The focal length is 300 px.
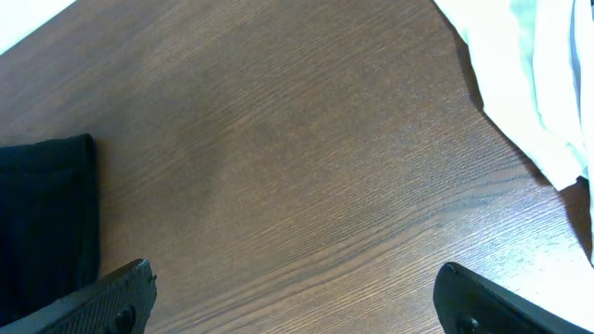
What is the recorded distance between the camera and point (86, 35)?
0.358 m

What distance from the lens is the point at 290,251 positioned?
28.9 cm

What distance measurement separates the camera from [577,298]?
9.54 inches

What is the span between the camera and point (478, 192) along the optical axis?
26.3cm

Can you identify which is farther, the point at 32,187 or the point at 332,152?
the point at 32,187

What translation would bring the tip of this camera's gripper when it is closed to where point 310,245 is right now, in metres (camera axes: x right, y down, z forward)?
(0.016, 0.041, 0.191)

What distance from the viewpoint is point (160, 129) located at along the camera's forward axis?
0.328 meters

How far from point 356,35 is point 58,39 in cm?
35.8

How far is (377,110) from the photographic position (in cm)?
28.7

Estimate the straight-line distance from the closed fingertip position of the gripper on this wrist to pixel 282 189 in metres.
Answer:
0.202

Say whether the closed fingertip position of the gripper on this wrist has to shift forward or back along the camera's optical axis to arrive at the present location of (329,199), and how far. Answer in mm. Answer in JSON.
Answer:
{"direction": "forward", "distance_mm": 192}

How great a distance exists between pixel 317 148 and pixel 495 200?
0.163 meters

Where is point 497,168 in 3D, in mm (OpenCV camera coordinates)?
(179, 2, 262)

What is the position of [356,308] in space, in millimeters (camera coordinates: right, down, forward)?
(57, 130, 273)

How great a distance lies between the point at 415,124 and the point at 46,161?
0.404m

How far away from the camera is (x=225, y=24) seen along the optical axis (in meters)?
0.326

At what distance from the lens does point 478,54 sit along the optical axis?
264mm

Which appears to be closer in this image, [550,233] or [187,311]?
[550,233]

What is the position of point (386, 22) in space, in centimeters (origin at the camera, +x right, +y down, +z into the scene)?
(9.0, -14.0, 29.3)

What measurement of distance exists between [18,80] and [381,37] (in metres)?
0.436

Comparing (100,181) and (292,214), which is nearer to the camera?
(292,214)

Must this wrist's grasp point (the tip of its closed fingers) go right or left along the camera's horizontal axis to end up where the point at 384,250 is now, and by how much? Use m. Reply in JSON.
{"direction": "right", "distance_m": 0.082}

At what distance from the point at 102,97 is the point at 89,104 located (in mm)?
18

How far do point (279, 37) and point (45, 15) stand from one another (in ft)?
0.973

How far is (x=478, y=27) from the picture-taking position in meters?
0.265

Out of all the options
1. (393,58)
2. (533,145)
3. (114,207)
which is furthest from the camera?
(114,207)

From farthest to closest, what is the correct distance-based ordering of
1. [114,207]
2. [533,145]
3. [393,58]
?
[114,207] → [393,58] → [533,145]
